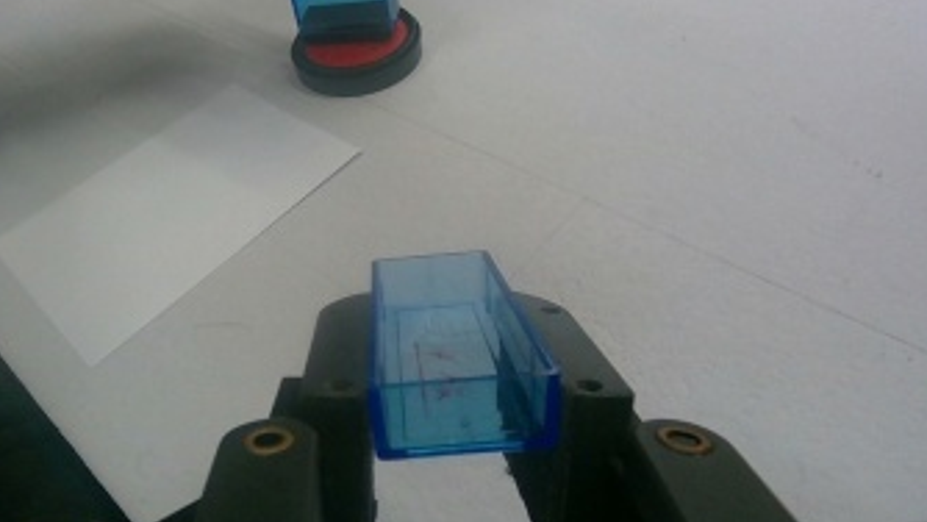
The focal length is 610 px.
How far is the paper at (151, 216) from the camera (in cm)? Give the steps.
Physical size ≈ 14.5 cm
Endpoints: (42, 305), (282, 112)
Size in pixels = √((282 − 42)² + (305 − 112)²) = 308 px
Distance from the camera = focal length × physical size ÷ size in pixels = 610 × 14.5 ÷ 308 = 28.7 cm
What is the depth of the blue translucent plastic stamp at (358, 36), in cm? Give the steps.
Physical size ≈ 6.2 cm
Endpoints: (298, 36), (420, 36)
Size in pixels = 420 − 298 = 122 px
Distance from the camera = focal length × physical size ÷ size in pixels = 610 × 6.2 ÷ 122 = 31.0 cm
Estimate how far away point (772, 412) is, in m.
0.181
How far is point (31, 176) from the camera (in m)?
0.308
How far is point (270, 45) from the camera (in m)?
0.346
